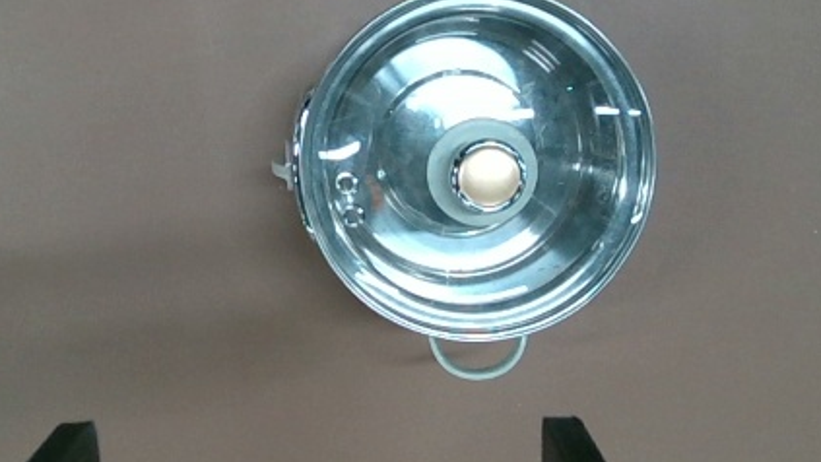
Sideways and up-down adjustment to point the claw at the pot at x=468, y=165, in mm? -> 73 millimeters to the right, 20 millimeters up
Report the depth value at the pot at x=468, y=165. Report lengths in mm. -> around 462 millimeters
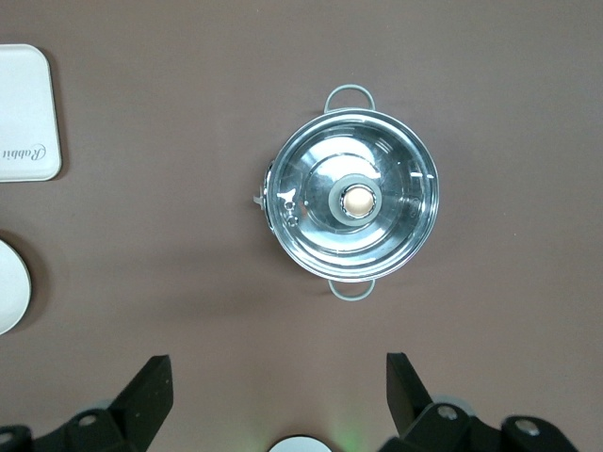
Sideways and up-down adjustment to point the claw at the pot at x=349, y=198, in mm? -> 71 millimeters to the right, 62 millimeters up
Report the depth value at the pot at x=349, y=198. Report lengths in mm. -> around 463 millimeters
